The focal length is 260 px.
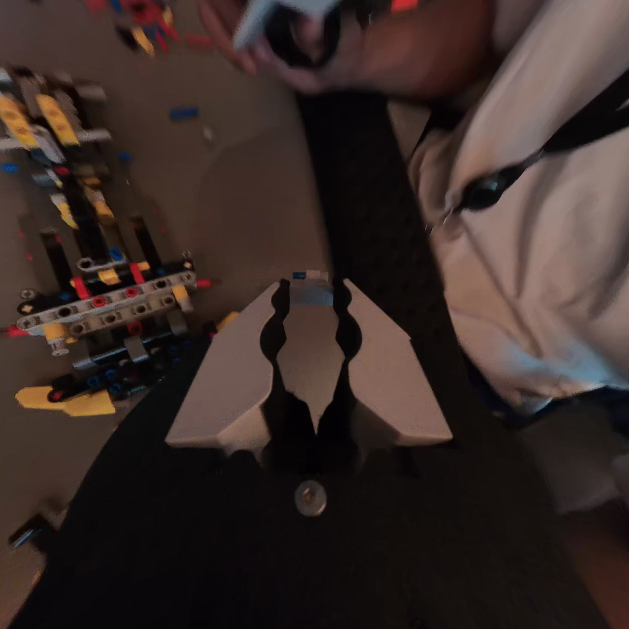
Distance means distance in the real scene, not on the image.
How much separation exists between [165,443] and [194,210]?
0.628 ft

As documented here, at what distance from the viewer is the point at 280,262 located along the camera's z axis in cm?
21.8

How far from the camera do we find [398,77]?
0.273 m

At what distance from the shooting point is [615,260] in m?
0.213

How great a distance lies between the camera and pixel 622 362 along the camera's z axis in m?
0.248

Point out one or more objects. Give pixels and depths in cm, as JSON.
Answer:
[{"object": "blue pin", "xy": [299, 276], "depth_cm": 14.3}, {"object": "counter", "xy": [245, 190], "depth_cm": 22.5}, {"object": "half-built lego model", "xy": [98, 289], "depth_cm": 15.7}]

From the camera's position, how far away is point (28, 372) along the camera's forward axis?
5.95 inches

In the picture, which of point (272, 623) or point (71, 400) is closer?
point (272, 623)

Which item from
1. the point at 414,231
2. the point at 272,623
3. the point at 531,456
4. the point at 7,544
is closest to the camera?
the point at 272,623

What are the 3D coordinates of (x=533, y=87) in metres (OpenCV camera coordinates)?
(0.181, -0.187, 0.218)

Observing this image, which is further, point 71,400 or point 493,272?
point 493,272

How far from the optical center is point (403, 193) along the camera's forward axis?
0.833ft

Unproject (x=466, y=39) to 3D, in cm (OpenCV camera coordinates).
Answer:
(16.5, -29.9, 28.8)

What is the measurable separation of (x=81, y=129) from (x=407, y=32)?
287 millimetres

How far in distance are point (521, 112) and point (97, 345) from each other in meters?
0.368

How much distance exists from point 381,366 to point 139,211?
0.642 ft

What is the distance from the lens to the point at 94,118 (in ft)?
0.636

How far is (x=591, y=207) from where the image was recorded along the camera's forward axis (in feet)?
0.700
